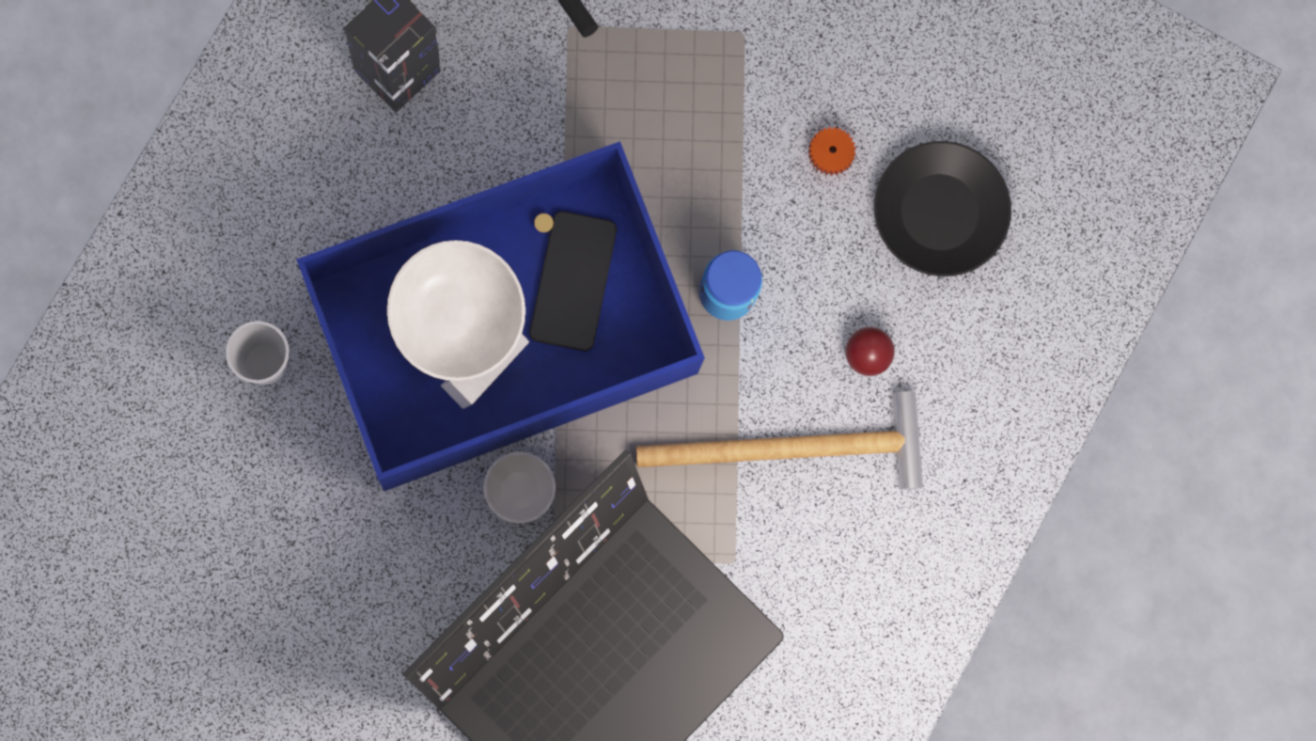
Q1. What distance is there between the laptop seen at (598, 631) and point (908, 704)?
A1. It's about 1.2 feet.

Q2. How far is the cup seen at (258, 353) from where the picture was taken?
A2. Depth: 9.9 feet.

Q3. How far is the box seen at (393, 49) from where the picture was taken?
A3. It's about 9.4 feet away.

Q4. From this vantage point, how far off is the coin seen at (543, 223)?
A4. It's roughly 9.9 feet from the lens.

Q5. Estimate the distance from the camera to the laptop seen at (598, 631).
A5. Its depth is about 9.7 feet.

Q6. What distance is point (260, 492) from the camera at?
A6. About 9.8 feet from the camera.

